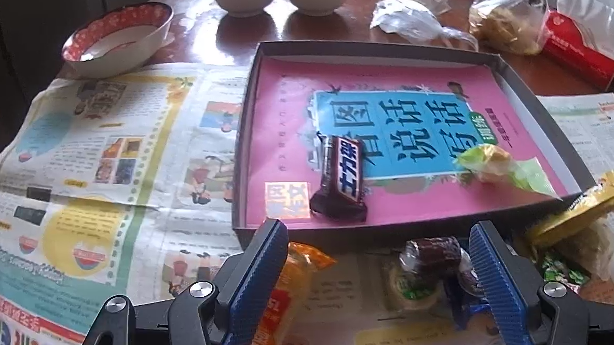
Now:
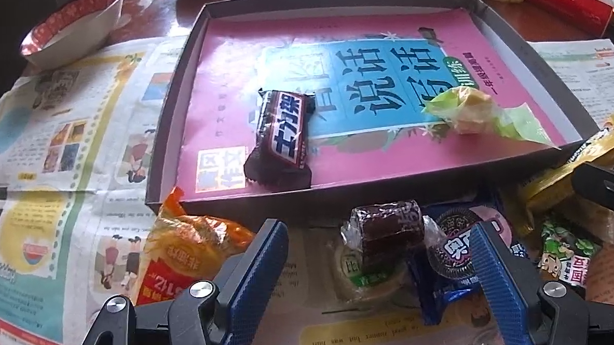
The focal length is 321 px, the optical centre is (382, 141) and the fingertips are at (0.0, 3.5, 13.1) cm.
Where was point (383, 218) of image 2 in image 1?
[434, 249]
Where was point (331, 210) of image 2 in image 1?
[382, 240]
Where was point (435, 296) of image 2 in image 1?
[463, 309]
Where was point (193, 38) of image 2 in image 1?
[251, 75]
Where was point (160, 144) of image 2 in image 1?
[238, 176]
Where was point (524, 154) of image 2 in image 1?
[533, 203]
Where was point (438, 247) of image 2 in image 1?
[467, 272]
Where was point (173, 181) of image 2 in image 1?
[245, 208]
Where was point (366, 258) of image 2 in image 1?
[419, 278]
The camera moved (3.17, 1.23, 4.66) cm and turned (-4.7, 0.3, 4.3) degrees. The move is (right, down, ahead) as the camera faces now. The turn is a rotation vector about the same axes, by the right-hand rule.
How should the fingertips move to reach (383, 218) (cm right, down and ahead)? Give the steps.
Match in image 1: (434, 249)
Lens distortion: small
Without the rotation = (434, 249) rotated by (4.7, -0.3, -4.3) degrees = (438, 216)
Shift in x = 438 − 383 = 55 px
Pixels from centre = 438 − 382 = 56 px
Depth = (focal length × move right − pixels from centre × move ahead) ÷ shift = (321 × 3.17 − 56 × 4.66) ÷ 55 = (1017.57 − 260.96) ÷ 55 = 756.61 ÷ 55 = 13.8 cm
Right of the camera = (x − centre x) × depth ÷ focal length = (383 − 382) × 13.8 ÷ 321 = 0.0 cm
Down from the camera = (y − centre y) × depth ÷ focal length = (218 − 141) × 13.8 ÷ 321 = 3.3 cm
Offset = (right, down, depth) − fingertips = (0.0, 3.3, 13.8) − (0.0, 3.5, 13.1) = (0.0, -0.2, 0.7) cm
Between the fingers? maybe
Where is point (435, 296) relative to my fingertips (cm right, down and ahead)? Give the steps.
Match in image 1: (463, 309)
Lens distortion: too large to triangulate
Depth ≈ 13.7 cm
Right of the camera ≈ 2.5 cm
Down from the camera ≈ 7.3 cm
Offset = (right, down, depth) − fingertips = (2.5, 7.3, 13.7) − (0.0, 3.5, 13.1) = (2.5, 3.8, 0.6) cm
Between the fingers? no
